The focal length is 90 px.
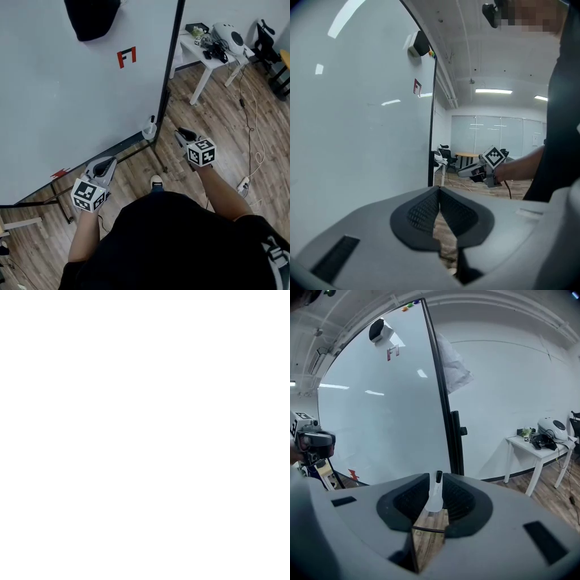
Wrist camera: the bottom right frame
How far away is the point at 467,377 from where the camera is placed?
0.222 m

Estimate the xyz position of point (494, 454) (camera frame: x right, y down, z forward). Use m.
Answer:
(0.875, 0.284, 1.106)

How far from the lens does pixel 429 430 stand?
25.2cm

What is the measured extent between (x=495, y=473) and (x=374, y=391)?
1.733 metres

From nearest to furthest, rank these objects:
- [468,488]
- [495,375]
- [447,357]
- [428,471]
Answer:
[468,488], [447,357], [428,471], [495,375]

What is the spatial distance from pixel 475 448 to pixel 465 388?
2.680 feet

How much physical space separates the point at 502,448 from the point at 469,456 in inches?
20.34

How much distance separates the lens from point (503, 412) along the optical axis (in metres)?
0.949

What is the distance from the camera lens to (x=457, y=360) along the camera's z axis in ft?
0.675

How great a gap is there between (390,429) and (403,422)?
0.059 m

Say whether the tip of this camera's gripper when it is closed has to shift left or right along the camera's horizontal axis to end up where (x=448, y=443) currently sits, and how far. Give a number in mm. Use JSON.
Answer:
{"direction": "right", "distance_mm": 48}

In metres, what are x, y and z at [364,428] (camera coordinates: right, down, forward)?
(-0.293, -0.026, 0.299)

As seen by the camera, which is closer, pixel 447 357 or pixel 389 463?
pixel 447 357

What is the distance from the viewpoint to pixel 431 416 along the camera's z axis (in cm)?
24.2

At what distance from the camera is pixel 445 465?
27.0cm

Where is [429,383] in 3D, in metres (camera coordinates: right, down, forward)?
(-0.017, -0.147, 0.219)

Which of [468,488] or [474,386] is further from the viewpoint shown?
[474,386]

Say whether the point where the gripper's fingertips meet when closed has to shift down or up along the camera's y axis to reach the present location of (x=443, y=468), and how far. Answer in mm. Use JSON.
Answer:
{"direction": "down", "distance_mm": 59}

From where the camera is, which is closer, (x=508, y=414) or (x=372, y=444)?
(x=372, y=444)

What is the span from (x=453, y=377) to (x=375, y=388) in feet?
0.891

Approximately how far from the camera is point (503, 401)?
0.915 metres

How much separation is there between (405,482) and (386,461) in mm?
298

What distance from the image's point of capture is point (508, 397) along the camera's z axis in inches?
34.99

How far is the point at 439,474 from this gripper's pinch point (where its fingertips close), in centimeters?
18.1

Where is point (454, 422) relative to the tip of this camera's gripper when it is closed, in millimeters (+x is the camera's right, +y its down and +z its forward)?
(58, -85, 112)

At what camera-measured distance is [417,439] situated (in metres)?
0.267

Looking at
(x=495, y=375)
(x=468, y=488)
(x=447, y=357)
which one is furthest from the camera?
(x=495, y=375)
